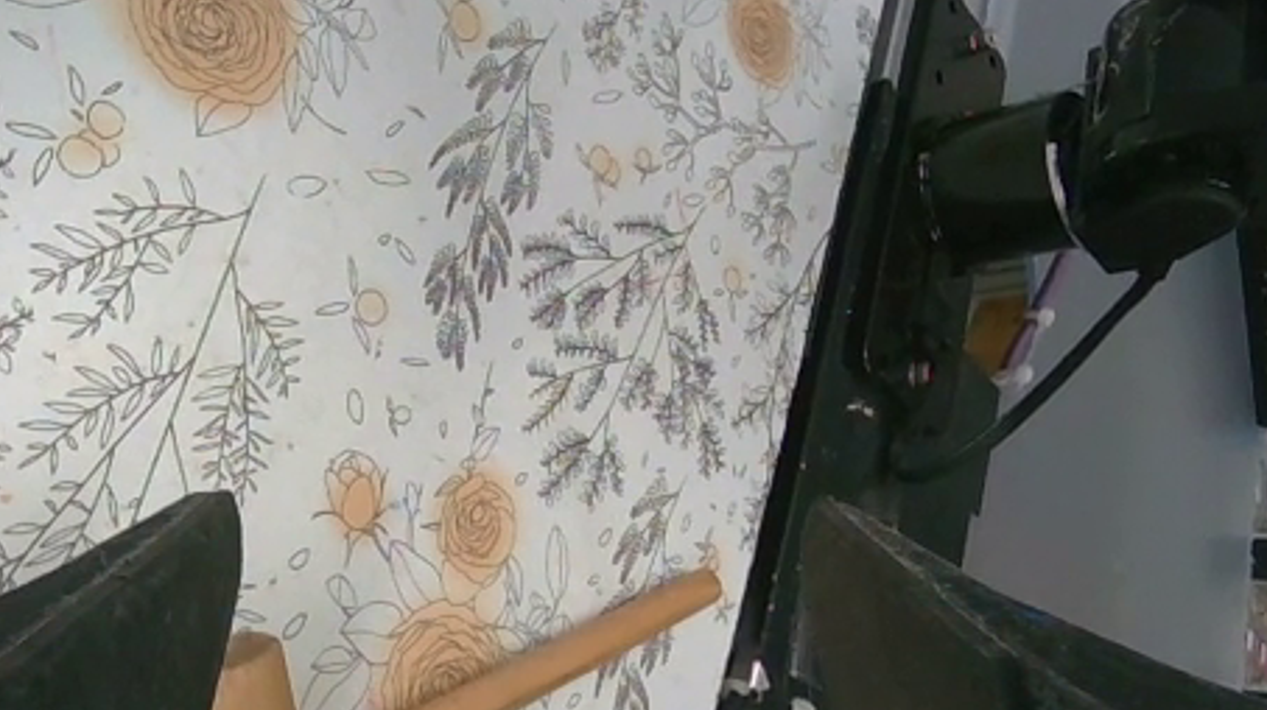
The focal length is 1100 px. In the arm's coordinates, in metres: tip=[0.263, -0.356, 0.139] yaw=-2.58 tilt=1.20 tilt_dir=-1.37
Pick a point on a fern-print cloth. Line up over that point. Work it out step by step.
Fern-print cloth: at (303, 116)
Spot straight below the gripper: (160, 547)
Offset right in the picture ≈ 0.027 m
Offset up in the picture ≈ 0.106 m
Picture right, in the arm's axes = (cos(yaw), sin(yaw)) = (cos(-2.58), sin(-2.58)) = (-0.846, -0.533)
Picture up, in the arm's axes = (-sin(yaw), cos(yaw)) = (0.533, -0.846)
Move = offset right * picture right + offset up * picture up = 0.027 * (-0.846, -0.533) + 0.106 * (0.533, -0.846) = (0.034, -0.104) m
New position = tip + move = (0.263, -0.356) + (0.034, -0.104) = (0.297, -0.460) m
Length of the move = sqrt(0.034^2 + (-0.104)^2) = 0.109 m
Lined up before moving (within 0.02 m)? 0.109 >= 0.02, so no
